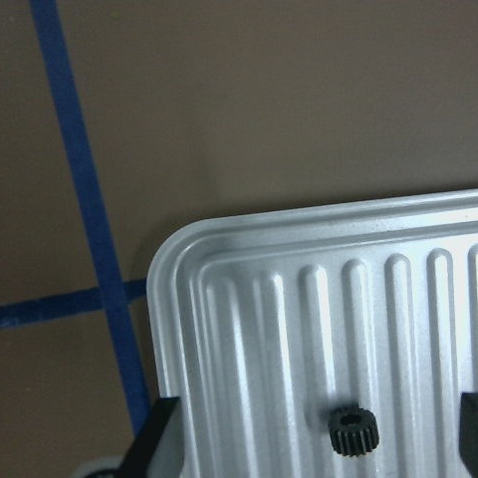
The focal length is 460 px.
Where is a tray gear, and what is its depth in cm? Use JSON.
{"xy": [353, 429], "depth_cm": 19.7}
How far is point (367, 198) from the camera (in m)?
0.207
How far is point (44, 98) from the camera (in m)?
0.184
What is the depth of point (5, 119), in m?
0.183
